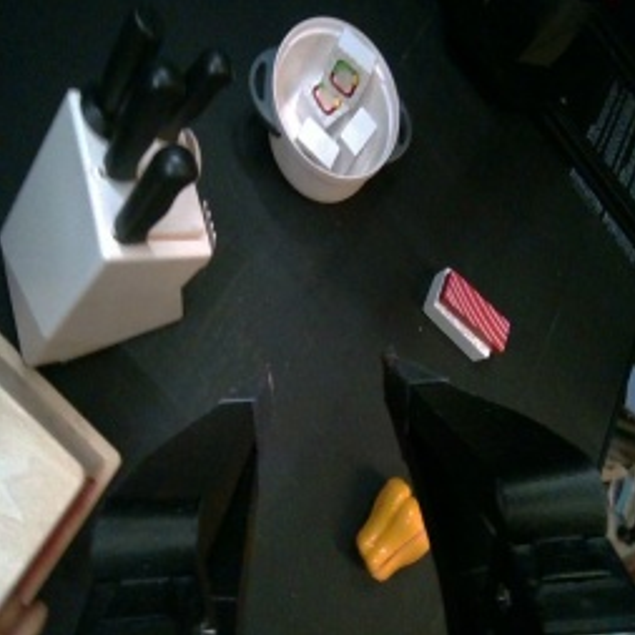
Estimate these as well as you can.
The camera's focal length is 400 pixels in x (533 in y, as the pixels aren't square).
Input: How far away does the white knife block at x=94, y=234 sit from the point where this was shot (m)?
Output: It's roughly 0.190 m from the lens.
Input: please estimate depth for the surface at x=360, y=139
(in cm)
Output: The depth is 35.2 cm.
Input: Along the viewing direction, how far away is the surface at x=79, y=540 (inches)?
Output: I'd estimate 10.9 in.
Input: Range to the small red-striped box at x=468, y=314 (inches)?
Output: 14.5 in from the camera.
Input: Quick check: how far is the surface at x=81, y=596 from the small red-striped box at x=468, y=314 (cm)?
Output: Estimated: 35.3 cm.
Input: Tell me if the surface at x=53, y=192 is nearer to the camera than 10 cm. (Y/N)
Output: N
